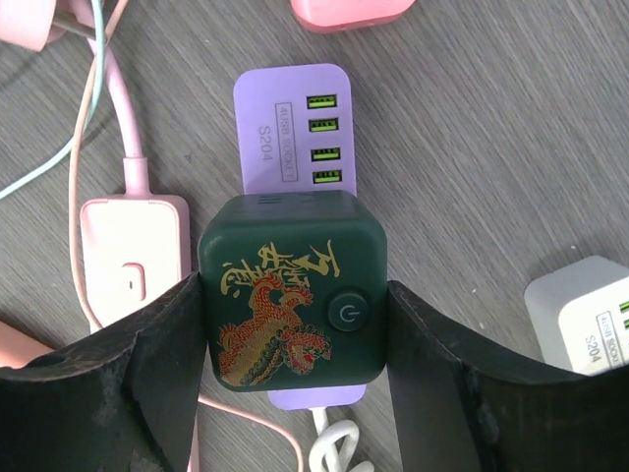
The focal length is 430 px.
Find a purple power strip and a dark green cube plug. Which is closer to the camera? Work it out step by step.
Purple power strip: at (295, 129), depth ≈ 17.7 cm
Dark green cube plug: at (290, 289), depth ≈ 12.5 cm
Compare the depths: 12.5 < 17.7
Closer: dark green cube plug
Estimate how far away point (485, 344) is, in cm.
8.8
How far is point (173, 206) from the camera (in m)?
0.187
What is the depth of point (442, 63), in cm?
20.3
